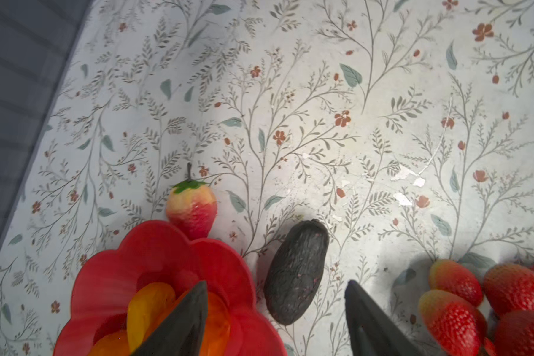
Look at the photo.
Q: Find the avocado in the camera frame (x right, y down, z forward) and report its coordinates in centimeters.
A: (2.0, 7.2, 17.7)
